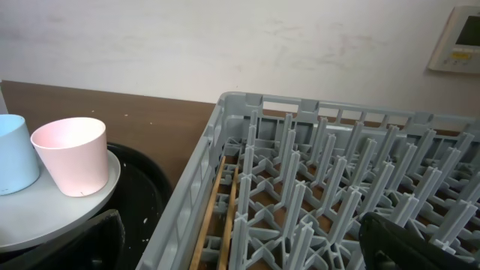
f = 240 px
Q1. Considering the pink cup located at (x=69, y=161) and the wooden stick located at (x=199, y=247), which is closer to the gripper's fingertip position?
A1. wooden stick

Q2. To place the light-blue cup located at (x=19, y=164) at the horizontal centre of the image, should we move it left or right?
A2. right

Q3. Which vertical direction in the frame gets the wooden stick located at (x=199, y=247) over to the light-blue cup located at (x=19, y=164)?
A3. up

